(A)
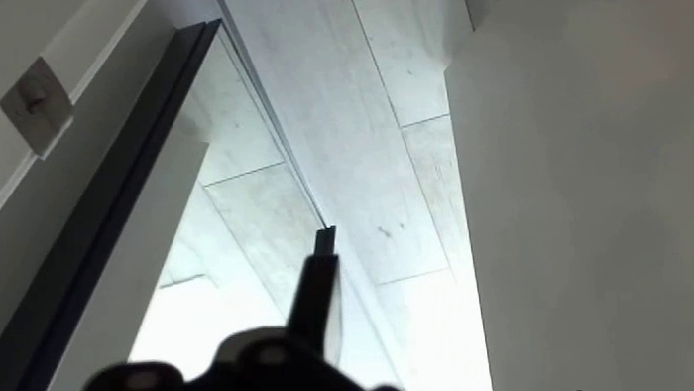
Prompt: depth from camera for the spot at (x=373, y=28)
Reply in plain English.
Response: Its depth is about 1.37 m.

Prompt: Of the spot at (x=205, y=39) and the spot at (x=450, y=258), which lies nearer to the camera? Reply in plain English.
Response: The closer one is the spot at (x=205, y=39).

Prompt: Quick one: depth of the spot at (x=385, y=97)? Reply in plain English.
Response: I'd estimate 1.45 m.

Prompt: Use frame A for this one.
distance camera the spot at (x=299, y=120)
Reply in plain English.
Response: Roughly 1.49 m from the viewpoint.

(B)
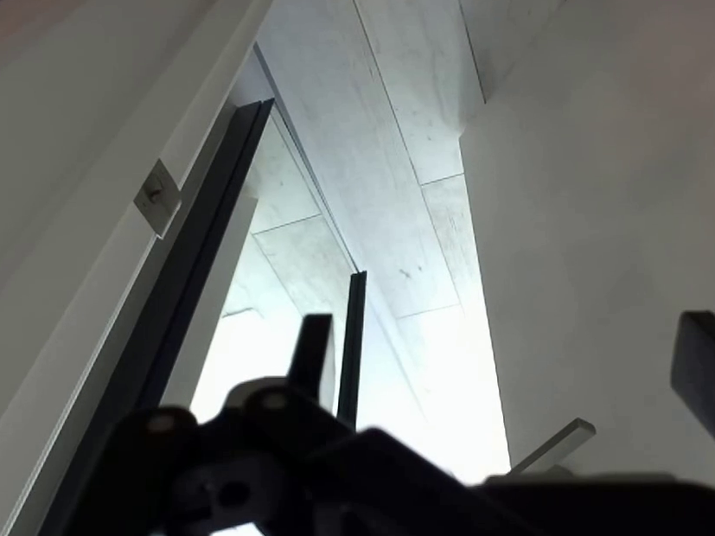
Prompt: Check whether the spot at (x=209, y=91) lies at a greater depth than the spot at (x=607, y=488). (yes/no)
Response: Yes

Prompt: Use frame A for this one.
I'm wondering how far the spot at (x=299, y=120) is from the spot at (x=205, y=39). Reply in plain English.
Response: Looks like 0.50 m.

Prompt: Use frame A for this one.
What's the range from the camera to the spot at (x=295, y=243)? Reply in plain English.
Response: Estimated at 1.68 m.

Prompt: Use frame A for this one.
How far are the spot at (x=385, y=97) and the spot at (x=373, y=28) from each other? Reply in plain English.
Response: I'd say 0.15 m.

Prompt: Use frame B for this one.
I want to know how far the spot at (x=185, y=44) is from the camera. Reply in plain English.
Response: About 0.56 m.

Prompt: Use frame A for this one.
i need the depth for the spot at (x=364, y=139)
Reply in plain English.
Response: Approximately 1.51 m.

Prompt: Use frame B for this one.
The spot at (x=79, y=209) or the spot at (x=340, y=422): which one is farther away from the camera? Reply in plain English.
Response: The spot at (x=79, y=209), I'd say.

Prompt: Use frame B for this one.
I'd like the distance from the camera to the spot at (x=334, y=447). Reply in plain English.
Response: Roughly 0.10 m.

